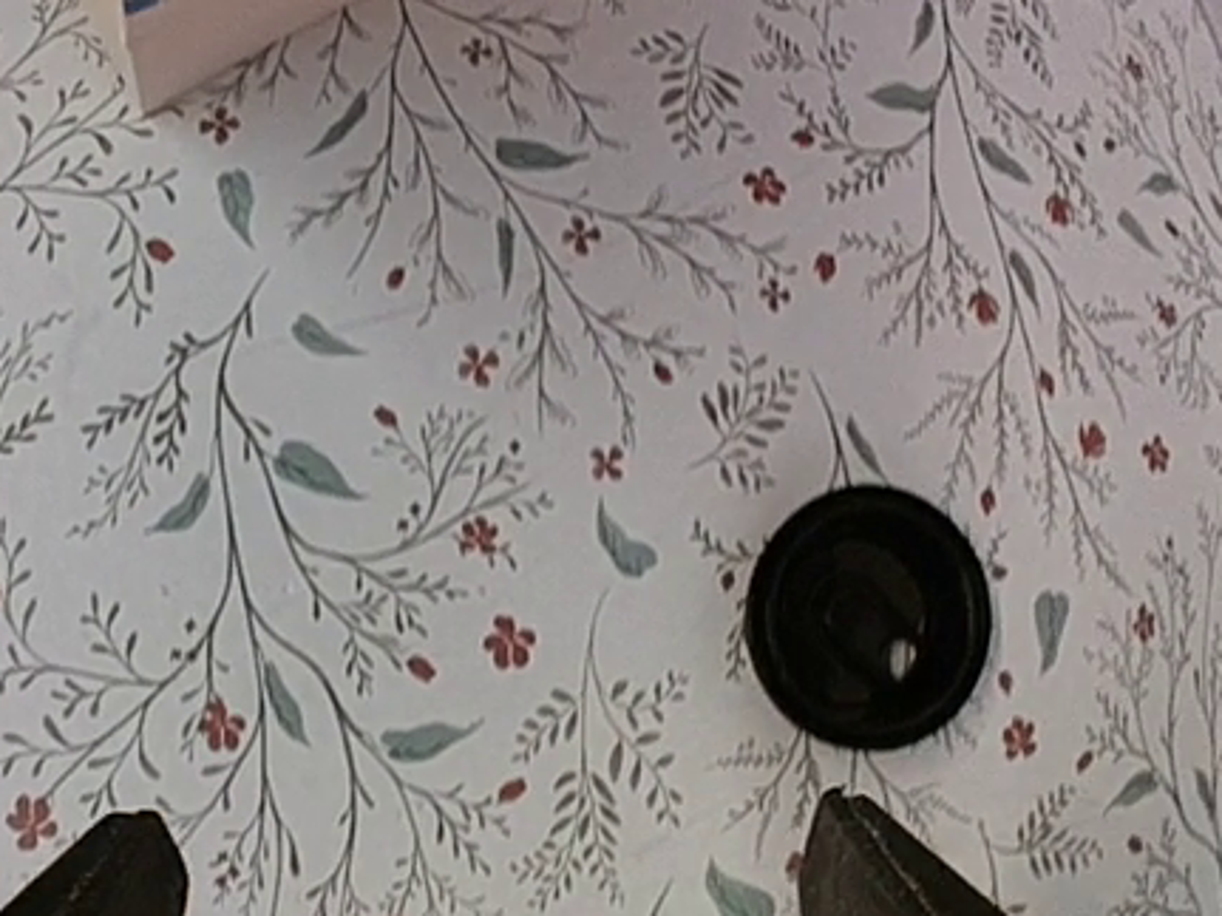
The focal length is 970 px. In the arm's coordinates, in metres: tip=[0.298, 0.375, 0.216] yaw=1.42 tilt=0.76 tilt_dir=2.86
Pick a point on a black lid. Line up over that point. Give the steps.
Black lid: at (869, 608)
Spot straight below the gripper: (402, 737)
Error right in the image ≈ 0.159 m
Error up in the image ≈ 0.035 m
Image right, in the arm's axes = (cos(yaw), sin(yaw)) = (cos(1.42), sin(1.42)) = (0.150, 0.989)
Image up, in the arm's axes = (-sin(yaw), cos(yaw)) = (-0.989, 0.150)
Move = error right · image right + error up · image up = 0.159 · (0.150, 0.989) + 0.035 · (-0.989, 0.150) = (-0.011, 0.163) m
Goal = tip + move = (0.298, 0.375) + (-0.011, 0.163) = (0.287, 0.538) m
Distance to move = √((-0.011)² + 0.163²) = 0.163 m
Already lined up (within 0.02 m)? 0.163 ≥ 0.02, so no
